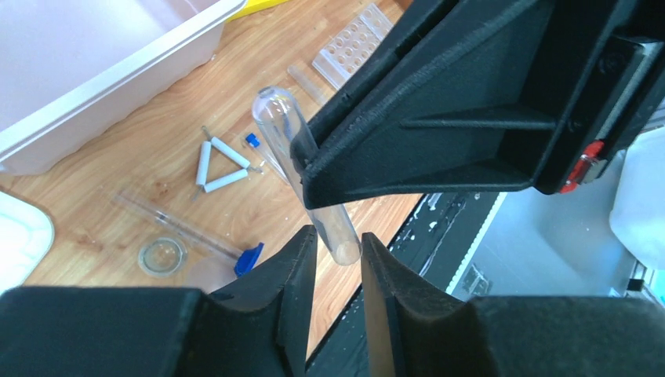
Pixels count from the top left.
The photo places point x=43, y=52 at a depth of 361 mm.
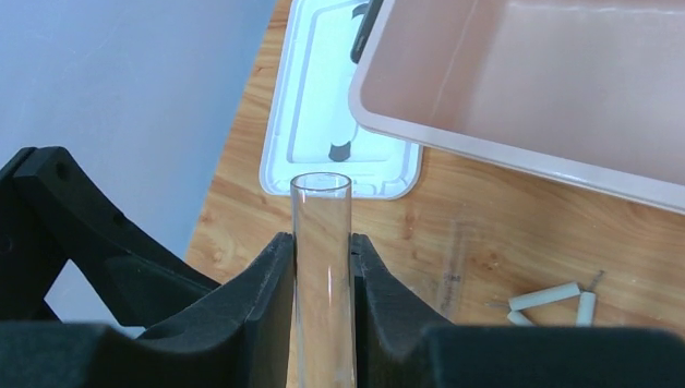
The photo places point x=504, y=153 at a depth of 287 mm.
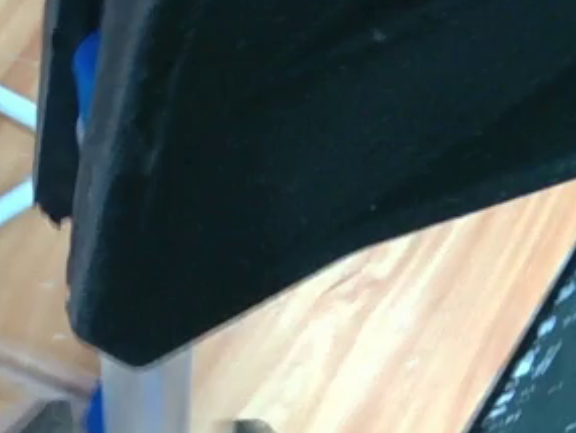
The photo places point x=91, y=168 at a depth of 74 mm.
